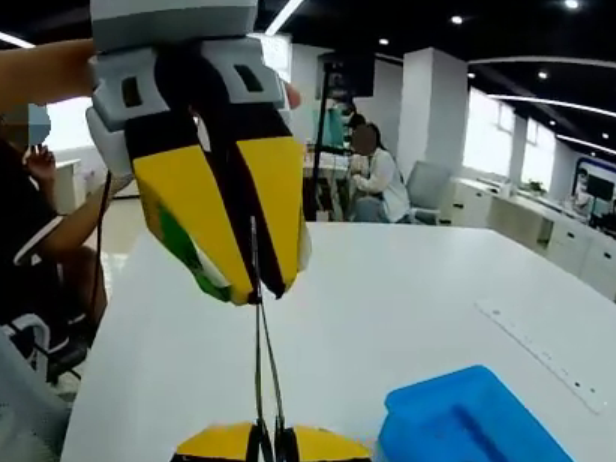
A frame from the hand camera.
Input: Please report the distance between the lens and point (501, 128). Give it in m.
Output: approx. 4.89 m
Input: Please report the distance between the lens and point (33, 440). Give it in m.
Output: approx. 0.15 m
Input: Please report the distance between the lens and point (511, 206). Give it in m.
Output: approx. 2.76 m
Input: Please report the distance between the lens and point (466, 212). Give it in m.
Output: approx. 3.28 m
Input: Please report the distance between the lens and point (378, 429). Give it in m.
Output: approx. 0.23 m
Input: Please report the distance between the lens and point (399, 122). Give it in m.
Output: approx. 4.75 m
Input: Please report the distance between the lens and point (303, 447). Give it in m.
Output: approx. 0.08 m
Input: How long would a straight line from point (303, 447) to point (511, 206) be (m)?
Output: approx. 3.42 m
